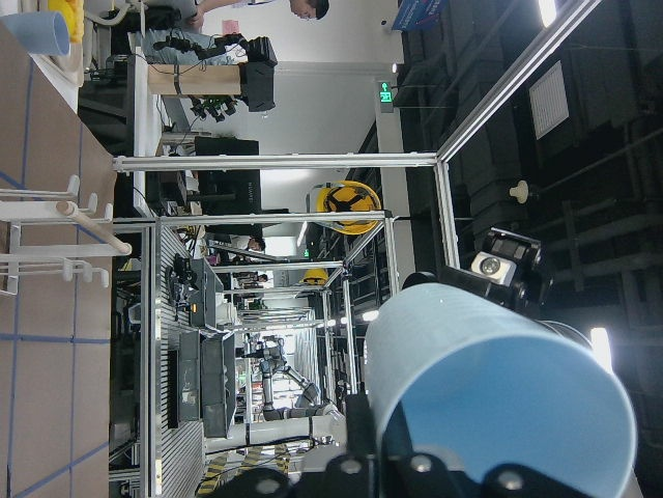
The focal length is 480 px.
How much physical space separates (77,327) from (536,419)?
1.015 m

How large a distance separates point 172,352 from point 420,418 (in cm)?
186.7

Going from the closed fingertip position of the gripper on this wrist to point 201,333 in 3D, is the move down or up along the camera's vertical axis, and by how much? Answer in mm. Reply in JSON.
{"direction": "down", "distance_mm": 294}

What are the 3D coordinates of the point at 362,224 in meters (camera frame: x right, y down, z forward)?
(0.113, -0.108, 1.967)

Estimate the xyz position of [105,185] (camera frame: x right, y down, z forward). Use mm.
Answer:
(-576, -165, 1206)

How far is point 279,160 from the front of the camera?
131.8cm

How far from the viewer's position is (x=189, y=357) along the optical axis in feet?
6.294

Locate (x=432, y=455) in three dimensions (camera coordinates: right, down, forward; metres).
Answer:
(0.024, 0.049, 0.115)

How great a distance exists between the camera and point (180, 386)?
188.6 cm

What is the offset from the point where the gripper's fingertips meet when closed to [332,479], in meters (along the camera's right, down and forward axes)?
(-0.013, -0.006, -0.052)

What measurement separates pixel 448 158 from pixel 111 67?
158.2 cm

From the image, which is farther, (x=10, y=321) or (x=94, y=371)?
(x=94, y=371)

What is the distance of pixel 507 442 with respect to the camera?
0.191 meters

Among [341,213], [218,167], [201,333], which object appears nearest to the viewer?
[218,167]

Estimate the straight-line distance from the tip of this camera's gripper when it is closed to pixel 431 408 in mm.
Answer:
56

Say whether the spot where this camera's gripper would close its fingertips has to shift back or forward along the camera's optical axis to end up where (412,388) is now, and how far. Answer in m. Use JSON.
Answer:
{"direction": "forward", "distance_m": 0.050}

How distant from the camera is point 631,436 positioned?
0.473ft

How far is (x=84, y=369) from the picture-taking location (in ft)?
3.347

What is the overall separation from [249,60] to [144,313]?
110.6cm

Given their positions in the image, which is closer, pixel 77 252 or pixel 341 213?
pixel 77 252

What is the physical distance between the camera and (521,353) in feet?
0.614

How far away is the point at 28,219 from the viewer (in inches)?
21.46

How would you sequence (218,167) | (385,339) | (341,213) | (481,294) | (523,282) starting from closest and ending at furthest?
1. (385,339)
2. (481,294)
3. (523,282)
4. (218,167)
5. (341,213)

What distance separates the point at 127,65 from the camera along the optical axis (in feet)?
6.554

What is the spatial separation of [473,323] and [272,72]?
82.03 inches

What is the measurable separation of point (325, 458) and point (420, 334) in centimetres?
4.6
